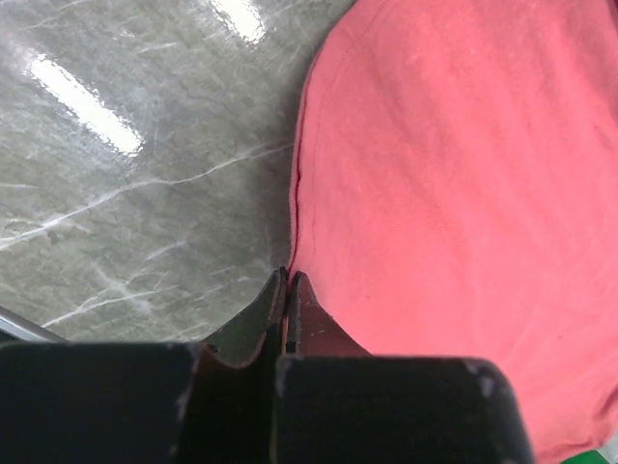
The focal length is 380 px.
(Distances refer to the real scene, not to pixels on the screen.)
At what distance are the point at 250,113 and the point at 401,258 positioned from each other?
157mm

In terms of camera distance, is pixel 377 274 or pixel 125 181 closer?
pixel 125 181

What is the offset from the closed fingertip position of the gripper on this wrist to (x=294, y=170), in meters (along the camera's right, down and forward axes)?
(-0.001, -0.055, 0.070)

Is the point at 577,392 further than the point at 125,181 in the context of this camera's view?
Yes

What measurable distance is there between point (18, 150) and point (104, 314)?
11.0 centimetres

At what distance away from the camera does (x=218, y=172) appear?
0.227 m

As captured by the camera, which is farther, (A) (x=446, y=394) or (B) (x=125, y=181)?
(B) (x=125, y=181)

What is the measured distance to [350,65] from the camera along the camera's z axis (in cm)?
21.9

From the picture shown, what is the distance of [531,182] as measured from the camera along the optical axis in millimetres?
297

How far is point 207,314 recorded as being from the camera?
0.878 ft

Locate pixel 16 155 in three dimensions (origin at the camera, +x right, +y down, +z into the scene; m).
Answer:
(-0.151, -0.041, 0.193)

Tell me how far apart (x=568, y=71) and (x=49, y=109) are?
0.326 m

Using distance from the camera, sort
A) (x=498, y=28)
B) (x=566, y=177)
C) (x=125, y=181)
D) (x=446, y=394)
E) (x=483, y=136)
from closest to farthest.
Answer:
(x=446, y=394) → (x=125, y=181) → (x=498, y=28) → (x=483, y=136) → (x=566, y=177)

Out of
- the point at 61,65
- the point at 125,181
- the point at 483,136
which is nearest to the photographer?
the point at 61,65

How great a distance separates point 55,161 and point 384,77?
19.2cm

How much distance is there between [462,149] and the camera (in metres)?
0.265

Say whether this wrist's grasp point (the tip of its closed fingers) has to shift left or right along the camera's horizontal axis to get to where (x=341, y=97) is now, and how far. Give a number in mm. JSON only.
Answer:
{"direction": "right", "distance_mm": 26}

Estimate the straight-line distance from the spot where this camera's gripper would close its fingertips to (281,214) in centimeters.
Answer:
10.7

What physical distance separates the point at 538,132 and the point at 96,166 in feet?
0.985

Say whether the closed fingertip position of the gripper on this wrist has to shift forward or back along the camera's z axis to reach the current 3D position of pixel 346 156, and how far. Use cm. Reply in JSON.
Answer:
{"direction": "forward", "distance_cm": 9.0}

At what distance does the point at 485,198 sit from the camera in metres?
0.291

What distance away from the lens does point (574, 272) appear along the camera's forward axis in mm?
359

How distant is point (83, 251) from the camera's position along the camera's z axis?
0.224m

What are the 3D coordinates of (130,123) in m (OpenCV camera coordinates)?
(-0.095, -0.060, 0.202)

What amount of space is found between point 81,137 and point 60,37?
4.7 centimetres

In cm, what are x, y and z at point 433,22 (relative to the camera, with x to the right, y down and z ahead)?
(7.4, -12.5, 22.1)

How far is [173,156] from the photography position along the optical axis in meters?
0.216
